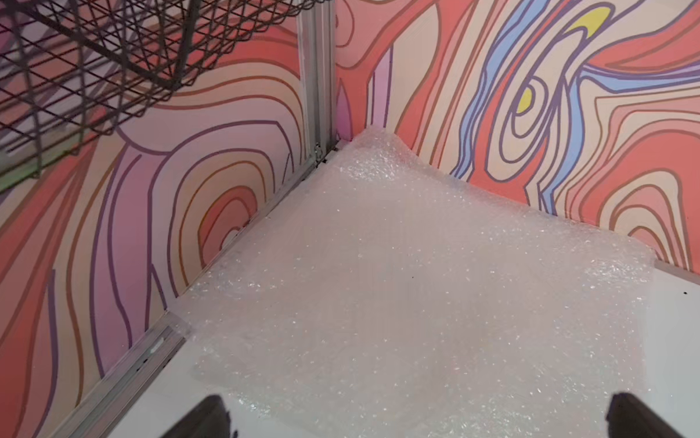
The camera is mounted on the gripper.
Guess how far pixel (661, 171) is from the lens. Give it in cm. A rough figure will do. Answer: 40 cm
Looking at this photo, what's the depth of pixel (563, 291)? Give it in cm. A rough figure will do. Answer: 41 cm
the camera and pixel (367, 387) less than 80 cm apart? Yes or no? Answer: Yes
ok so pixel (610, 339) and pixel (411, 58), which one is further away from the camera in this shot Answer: Pixel (411, 58)
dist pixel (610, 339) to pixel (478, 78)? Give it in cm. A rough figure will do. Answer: 31 cm
